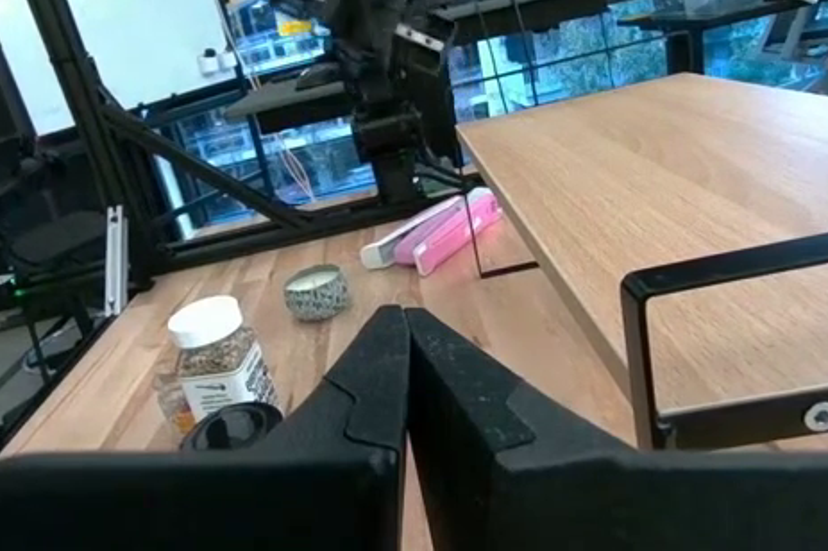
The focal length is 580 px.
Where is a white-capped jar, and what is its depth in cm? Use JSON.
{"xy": [222, 371], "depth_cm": 34.8}
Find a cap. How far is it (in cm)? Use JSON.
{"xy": [206, 319], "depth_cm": 35.2}
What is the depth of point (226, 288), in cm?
69.5
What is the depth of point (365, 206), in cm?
81.3
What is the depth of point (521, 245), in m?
0.594
